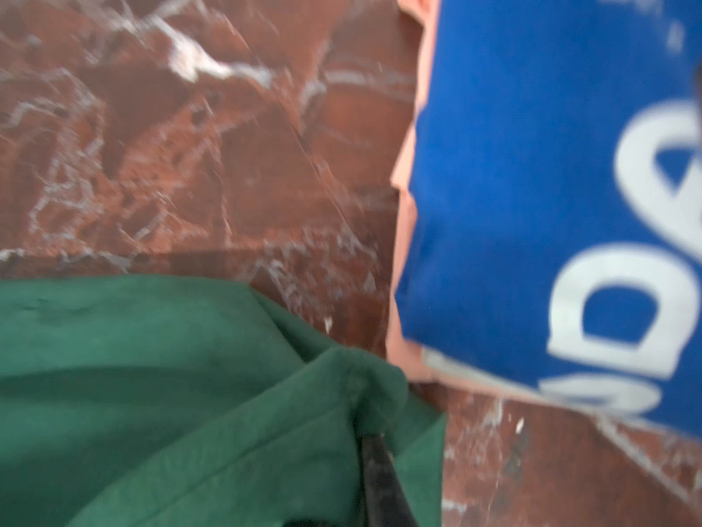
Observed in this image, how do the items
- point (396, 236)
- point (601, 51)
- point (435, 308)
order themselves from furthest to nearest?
point (396, 236) → point (435, 308) → point (601, 51)

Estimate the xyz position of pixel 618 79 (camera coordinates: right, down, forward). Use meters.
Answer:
(0.057, -0.037, 0.065)

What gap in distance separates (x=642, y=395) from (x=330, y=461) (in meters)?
0.081

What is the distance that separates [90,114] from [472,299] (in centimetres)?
23.3

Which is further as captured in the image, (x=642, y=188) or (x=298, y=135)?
(x=298, y=135)

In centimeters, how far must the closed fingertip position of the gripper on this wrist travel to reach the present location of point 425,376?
5.0

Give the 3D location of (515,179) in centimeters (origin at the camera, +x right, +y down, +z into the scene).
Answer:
(4.2, -2.0, 7.6)

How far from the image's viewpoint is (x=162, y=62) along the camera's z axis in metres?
0.176

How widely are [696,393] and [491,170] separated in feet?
0.227

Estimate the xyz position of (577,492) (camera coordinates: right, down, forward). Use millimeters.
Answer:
(105, 99, 138)

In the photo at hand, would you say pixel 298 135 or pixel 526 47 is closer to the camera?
pixel 526 47

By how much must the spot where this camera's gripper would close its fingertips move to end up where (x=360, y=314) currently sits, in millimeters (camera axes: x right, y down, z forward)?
(8, -26, 60)

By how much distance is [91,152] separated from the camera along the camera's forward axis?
0.175 m

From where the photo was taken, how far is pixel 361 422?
9.0 cm

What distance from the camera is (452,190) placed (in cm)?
8.8

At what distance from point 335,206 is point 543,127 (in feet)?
0.340

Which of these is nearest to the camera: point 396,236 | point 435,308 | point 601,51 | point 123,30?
point 601,51

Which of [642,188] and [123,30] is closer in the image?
[642,188]

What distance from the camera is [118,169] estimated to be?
173 millimetres

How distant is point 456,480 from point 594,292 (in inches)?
4.56

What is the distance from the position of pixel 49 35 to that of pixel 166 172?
121mm

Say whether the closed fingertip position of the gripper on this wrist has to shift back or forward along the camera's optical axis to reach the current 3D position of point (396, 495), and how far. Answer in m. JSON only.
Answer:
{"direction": "back", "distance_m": 0.030}

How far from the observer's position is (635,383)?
2.96 inches

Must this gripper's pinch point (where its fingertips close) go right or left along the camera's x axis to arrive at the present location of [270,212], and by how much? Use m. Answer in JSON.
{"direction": "left", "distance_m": 0.042}

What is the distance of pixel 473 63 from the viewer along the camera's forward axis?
0.079 m

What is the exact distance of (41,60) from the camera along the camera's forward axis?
184 mm

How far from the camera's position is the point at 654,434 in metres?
0.138
